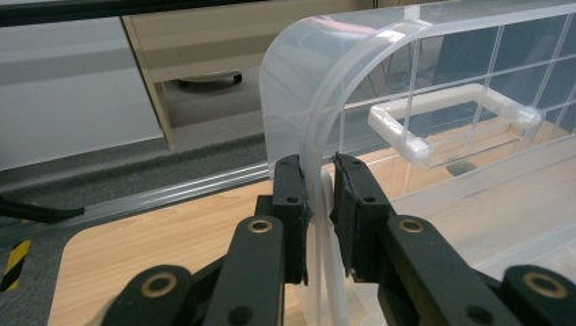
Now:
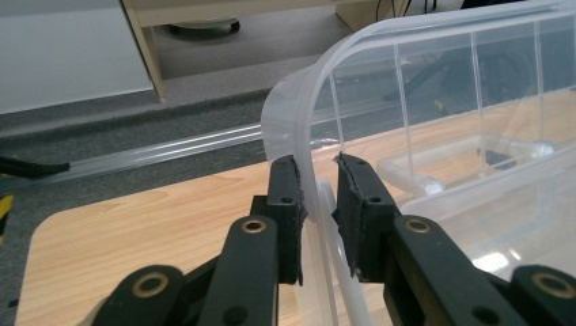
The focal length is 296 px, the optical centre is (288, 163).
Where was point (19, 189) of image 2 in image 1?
[37, 234]
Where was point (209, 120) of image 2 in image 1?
[215, 162]
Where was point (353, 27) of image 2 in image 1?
hidden
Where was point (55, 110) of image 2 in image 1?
[73, 160]
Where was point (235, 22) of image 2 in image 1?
[237, 74]
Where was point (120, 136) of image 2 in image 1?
[131, 181]
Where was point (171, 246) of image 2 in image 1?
[179, 252]
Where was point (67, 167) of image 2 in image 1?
[82, 211]
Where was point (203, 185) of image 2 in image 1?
[206, 203]
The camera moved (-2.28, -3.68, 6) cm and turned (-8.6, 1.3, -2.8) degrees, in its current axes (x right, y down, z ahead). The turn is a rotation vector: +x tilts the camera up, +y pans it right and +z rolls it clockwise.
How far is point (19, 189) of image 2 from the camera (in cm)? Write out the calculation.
Match in image 1: (37, 234)
Lens distortion: small
With the camera's turn undone = (37, 234) rotated by (8.6, -1.3, 2.8) degrees = (29, 177)
Disparity in y = 177 - 189 = -12 px
Pixels from centre = 177 - 163 = 14 px
Depth = (focal length × move down - pixels from centre × move ahead) / disparity = (296 × (-3.68) - 14 × 6) / (-12) = (-1089.28 - 84) / (-12) = -1173.28 / (-12) = 97.8 cm
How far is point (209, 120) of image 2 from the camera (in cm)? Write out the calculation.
Match in image 1: (215, 162)
Lens distortion: small
With the camera's turn undone = (215, 162) rotated by (8.6, -1.3, 2.8) degrees = (208, 113)
Disparity in y = 113 - 120 = -7 px, too small to triangulate
Depth by eye ≈ 124.2 cm
